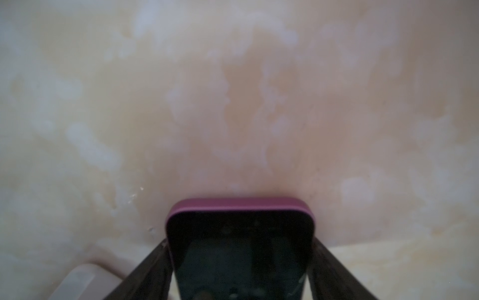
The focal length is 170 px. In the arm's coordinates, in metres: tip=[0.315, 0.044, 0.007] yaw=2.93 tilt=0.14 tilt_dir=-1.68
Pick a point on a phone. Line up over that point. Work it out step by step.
Phone: at (240, 243)
Where the gripper would land: (236, 246)
Error right in the image ≈ 0.002 m
Error up in the image ≈ 0.013 m
Image right, in the arm's axes = (cos(yaw), sin(yaw)) = (cos(2.93), sin(2.93)) = (-0.978, 0.210)
Image up, in the arm's axes = (-sin(yaw), cos(yaw)) = (-0.210, -0.978)
Move = error right × image right + error up × image up = 0.002 × (-0.978, 0.210) + 0.013 × (-0.210, -0.978) = (-0.005, -0.012) m
Target = tip + move = (0.315, 0.044) + (-0.005, -0.012) = (0.310, 0.032) m
Distance to move = √((-0.005)² + (-0.012)²) = 0.013 m
Lined up already (within 0.02 m)? 0.013 < 0.02, so yes
